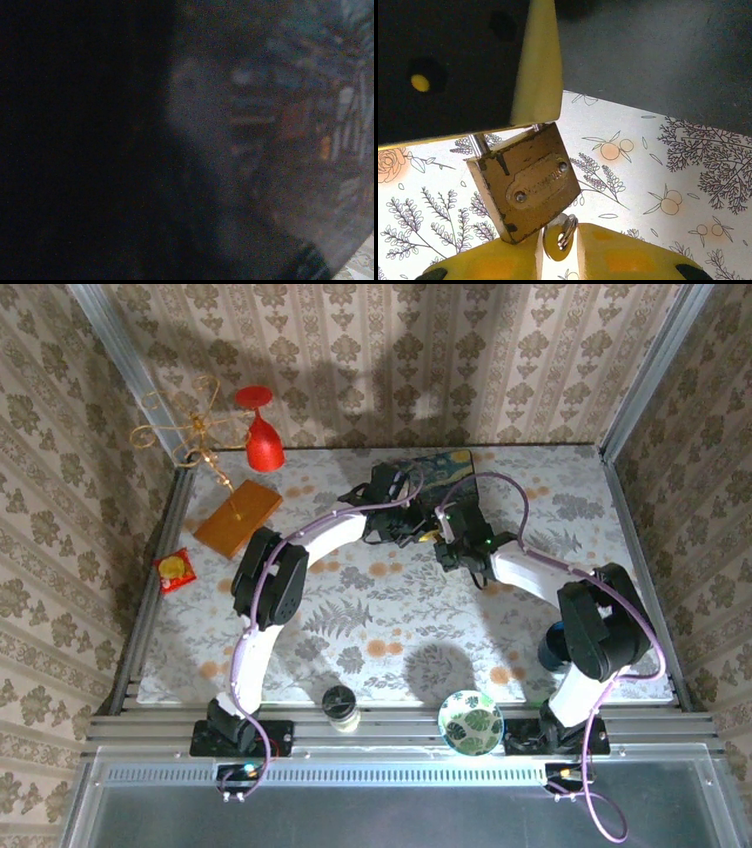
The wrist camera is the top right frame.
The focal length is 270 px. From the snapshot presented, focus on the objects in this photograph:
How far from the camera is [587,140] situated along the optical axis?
16.8cm

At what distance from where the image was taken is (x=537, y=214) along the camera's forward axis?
0.254 feet

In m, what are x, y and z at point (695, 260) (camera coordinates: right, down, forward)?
(0.075, 0.070, 0.158)

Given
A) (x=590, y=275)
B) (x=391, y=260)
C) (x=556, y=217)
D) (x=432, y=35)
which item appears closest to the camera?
(x=432, y=35)

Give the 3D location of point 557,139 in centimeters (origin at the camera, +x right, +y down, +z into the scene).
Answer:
(-0.2, 0.0, 8.2)

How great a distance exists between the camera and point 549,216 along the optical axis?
80mm

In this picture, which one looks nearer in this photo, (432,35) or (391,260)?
(432,35)

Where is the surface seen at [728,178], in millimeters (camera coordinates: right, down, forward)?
(100, 24, 167)

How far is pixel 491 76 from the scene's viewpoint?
43 mm

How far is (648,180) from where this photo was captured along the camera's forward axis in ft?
0.541

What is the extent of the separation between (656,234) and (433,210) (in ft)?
0.435

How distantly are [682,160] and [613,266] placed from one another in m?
0.112

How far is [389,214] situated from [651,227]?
15.5 cm

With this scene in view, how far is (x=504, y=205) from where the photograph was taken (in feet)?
0.234

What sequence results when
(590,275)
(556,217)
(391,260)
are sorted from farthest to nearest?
(391,260) → (556,217) → (590,275)

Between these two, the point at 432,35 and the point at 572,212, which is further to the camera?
the point at 572,212

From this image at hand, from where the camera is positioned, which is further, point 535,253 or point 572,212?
point 572,212

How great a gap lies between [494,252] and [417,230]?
0.359ft

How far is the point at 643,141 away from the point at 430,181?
0.437 ft

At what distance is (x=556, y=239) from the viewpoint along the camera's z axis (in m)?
0.089

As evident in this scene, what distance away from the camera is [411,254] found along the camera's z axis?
0.501 feet

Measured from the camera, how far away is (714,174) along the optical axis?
16.7 cm
